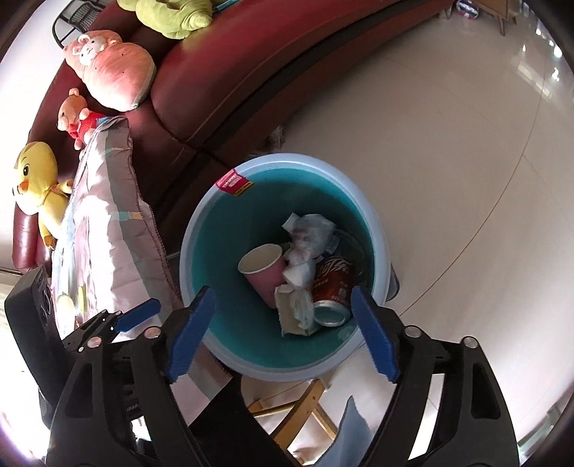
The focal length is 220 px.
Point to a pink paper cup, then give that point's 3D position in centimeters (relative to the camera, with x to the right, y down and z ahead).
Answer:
[263,272], at (-2.8, 5.6, 30.3)

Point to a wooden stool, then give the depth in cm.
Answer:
(297, 406), 40.6 cm

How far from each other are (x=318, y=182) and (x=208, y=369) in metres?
0.253

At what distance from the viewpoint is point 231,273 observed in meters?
0.321

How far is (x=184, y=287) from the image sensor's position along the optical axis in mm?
243

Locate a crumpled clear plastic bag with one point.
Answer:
[308,244]

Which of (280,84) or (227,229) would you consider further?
(280,84)

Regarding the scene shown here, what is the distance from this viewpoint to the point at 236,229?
31.2 centimetres

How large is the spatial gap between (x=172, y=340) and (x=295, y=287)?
0.718 feet

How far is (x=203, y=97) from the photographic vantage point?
1.340ft

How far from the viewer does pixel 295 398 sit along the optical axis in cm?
56.5

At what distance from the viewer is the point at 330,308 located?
0.852ft

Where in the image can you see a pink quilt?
(104, 223)

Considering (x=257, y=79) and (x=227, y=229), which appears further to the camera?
(x=257, y=79)

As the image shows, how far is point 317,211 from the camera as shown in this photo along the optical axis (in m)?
0.318

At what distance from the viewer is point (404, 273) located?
1.676 feet

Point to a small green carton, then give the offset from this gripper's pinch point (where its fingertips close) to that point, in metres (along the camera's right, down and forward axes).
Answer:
[292, 308], offset (0.011, 0.062, 0.144)

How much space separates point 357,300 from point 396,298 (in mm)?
500

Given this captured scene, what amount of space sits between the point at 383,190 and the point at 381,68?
0.541 meters

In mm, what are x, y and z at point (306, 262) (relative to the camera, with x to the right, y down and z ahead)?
(29, 40, 288)

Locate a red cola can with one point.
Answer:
[331,291]

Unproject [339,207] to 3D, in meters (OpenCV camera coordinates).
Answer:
(0.068, -0.030, 0.261)

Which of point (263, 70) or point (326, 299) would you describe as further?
point (263, 70)
